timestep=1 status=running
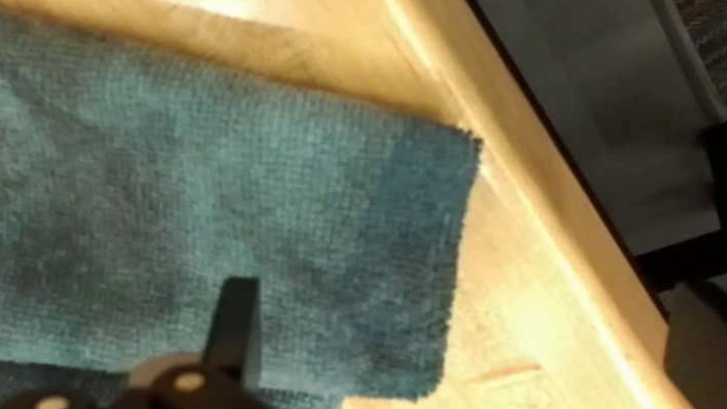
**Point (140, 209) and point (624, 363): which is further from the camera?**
I'd go with point (624, 363).

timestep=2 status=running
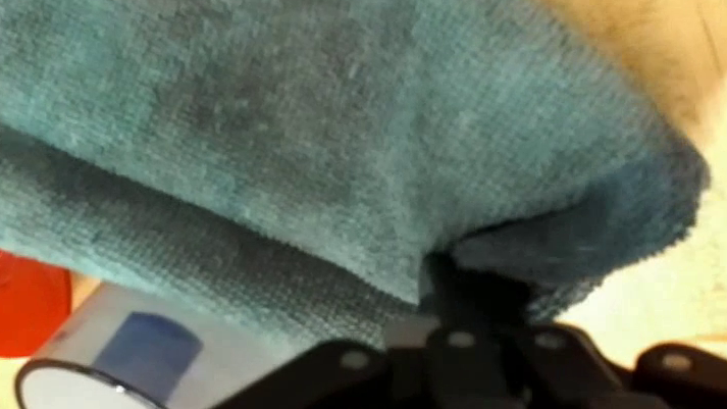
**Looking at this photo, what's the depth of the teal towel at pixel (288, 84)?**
The teal towel at pixel (288, 84) sits about 6.9 inches away.

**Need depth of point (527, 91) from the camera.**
It's about 6.1 inches away.

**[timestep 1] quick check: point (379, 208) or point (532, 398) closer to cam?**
point (379, 208)

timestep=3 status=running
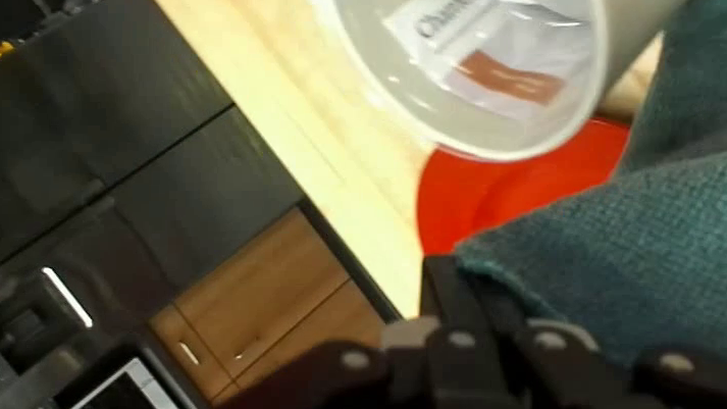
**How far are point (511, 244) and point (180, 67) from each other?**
About 103.3 inches, straight-line.

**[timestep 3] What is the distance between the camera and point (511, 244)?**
Close to 6.3 inches.

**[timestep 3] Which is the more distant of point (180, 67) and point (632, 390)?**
Point (180, 67) lies farther out.

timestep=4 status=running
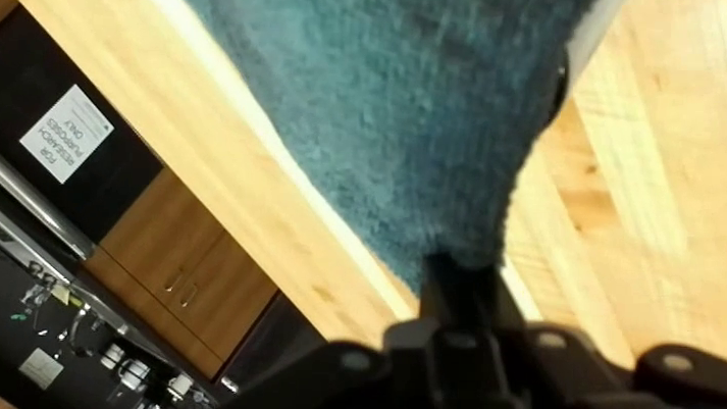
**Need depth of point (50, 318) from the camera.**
About 132.7 inches.

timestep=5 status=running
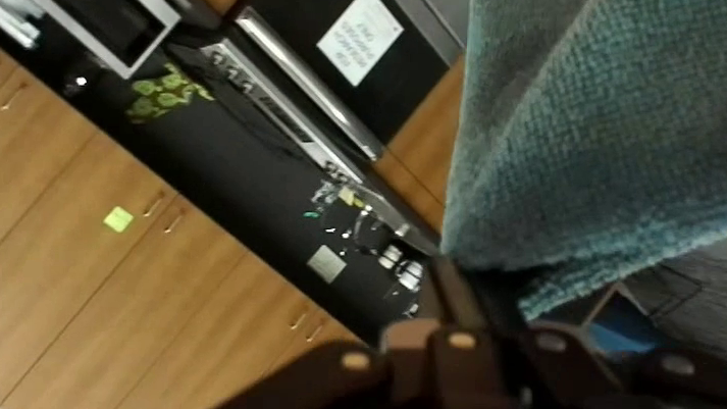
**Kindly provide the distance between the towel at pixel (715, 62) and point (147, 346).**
126.8 inches

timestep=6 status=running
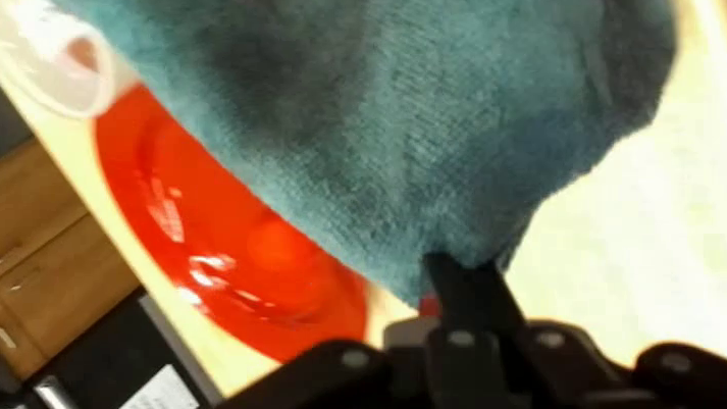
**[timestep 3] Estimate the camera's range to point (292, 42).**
Roughly 19.9 inches from the viewpoint.

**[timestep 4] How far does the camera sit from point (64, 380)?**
About 136.9 inches from the camera.

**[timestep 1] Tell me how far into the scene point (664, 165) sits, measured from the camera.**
Somewhere near 49.4 inches.

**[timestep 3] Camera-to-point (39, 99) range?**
Approximately 94.5 inches.

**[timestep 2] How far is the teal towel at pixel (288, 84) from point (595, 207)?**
Straight line: 2.9 inches.

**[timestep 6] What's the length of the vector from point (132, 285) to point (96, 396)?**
About 18.4 inches apart.

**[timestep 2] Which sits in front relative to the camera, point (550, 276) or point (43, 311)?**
Point (550, 276) is closest.

